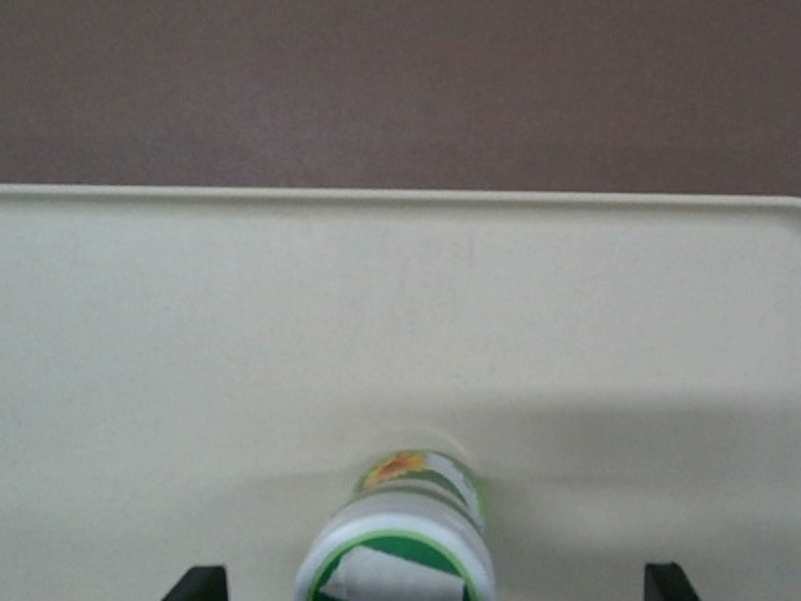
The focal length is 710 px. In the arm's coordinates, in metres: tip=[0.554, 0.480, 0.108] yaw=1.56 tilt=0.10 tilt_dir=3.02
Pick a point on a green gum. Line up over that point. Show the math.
Green gum: pixel (397, 592)
Where the gripper would land: (447, 522)
Error right in the image: about -0.013 m
Error up in the image: about -0.017 m
Image right, in the arm's axes = (cos(yaw), sin(yaw)) = (cos(1.56), sin(1.56)) = (0.011, 1.000)
Image up, in the arm's axes = (-sin(yaw), cos(yaw)) = (-1.000, 0.011)
Move = error right * image right + error up * image up = -0.013 * (0.011, 1.000) + (-0.017) * (-1.000, 0.011) = (0.017, -0.013) m
Goal = tip + move = (0.554, 0.480) + (0.017, -0.013) = (0.571, 0.467) m
Length of the move = sqrt(0.017^2 + (-0.013)^2) = 0.021 m
Already lined up (within 0.02 m)? 0.021 >= 0.02, so no
